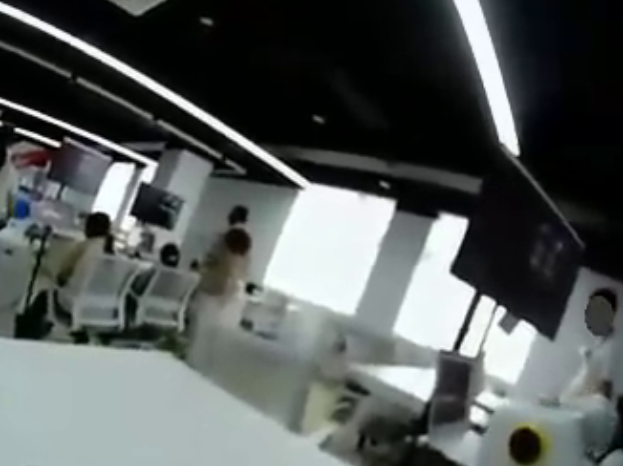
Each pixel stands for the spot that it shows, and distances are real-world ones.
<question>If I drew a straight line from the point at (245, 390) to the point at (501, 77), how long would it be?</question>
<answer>Estimated: 190.9 centimetres.</answer>
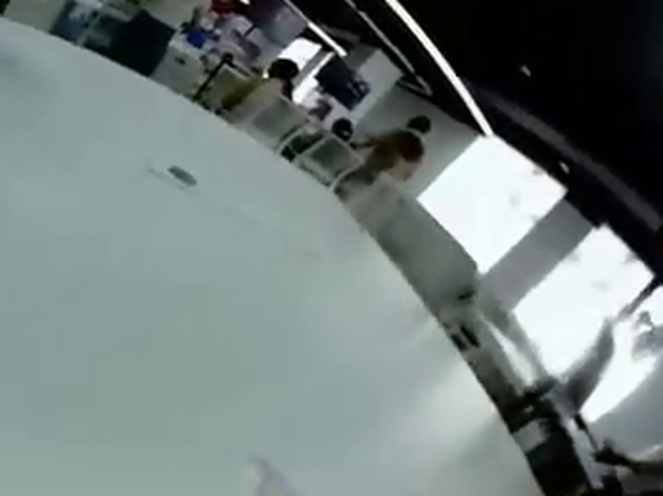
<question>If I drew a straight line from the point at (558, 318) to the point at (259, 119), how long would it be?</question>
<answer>Estimated: 368.5 centimetres.</answer>
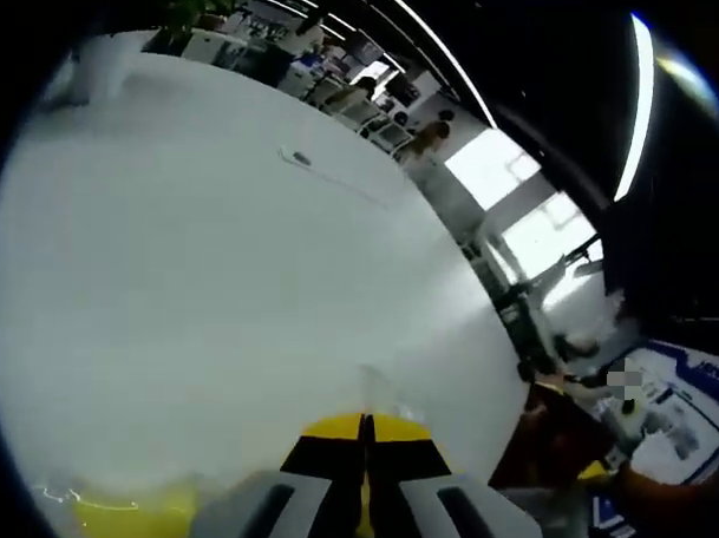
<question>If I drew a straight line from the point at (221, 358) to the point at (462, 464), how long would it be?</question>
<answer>Estimated: 29.0 centimetres.</answer>
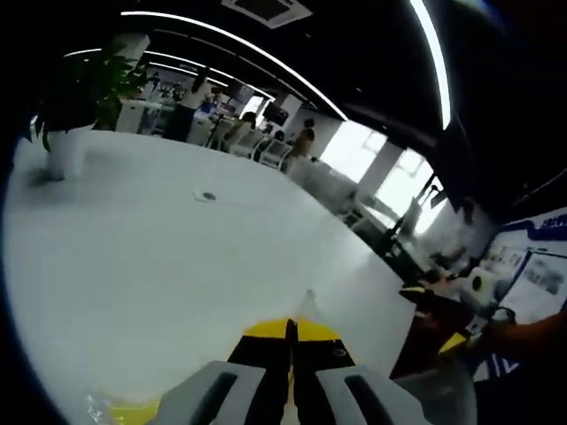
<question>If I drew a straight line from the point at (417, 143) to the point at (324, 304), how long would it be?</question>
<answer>Estimated: 470.4 centimetres.</answer>
